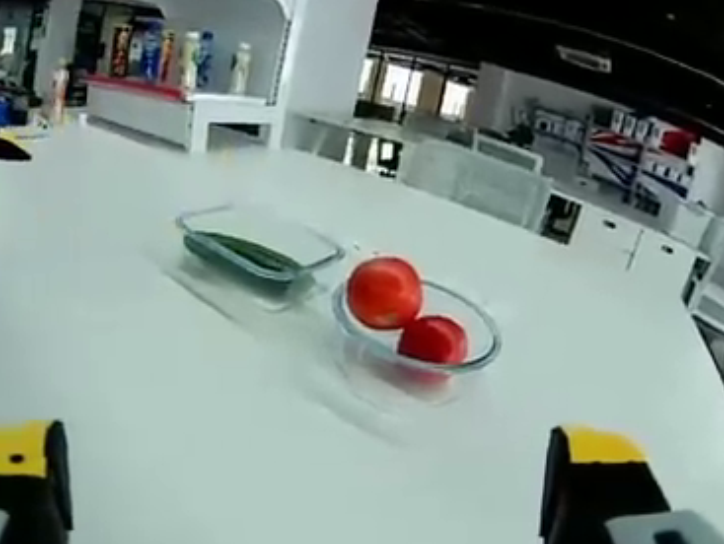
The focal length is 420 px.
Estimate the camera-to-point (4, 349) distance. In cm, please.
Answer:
26.6
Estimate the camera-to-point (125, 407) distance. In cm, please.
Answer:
27.6
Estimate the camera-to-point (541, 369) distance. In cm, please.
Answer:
48.2
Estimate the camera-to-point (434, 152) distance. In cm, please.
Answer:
131.8
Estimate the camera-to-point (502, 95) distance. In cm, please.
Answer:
535.9
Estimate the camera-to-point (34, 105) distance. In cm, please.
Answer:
93.3
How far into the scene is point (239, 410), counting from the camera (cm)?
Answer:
31.6
